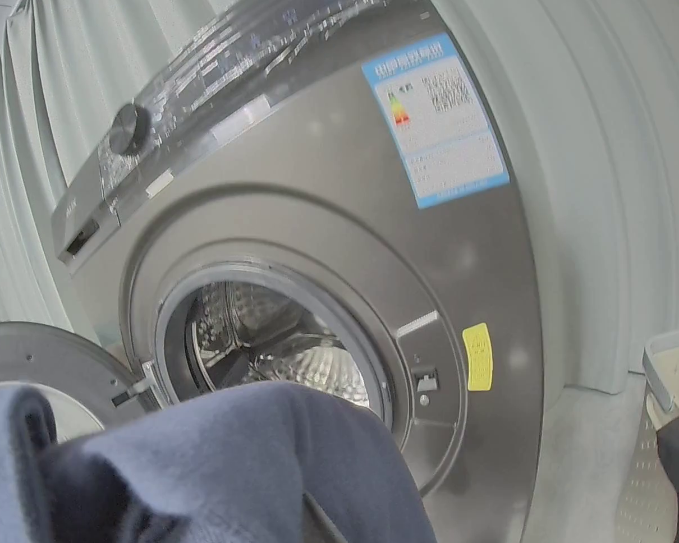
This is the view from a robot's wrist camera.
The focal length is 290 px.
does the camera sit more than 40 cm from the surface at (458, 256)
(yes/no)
no
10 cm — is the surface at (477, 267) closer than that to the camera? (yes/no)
no
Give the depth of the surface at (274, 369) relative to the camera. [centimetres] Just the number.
64
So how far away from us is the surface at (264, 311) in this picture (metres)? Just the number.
0.62
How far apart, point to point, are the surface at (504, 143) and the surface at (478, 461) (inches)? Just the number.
10
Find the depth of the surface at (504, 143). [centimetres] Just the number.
19
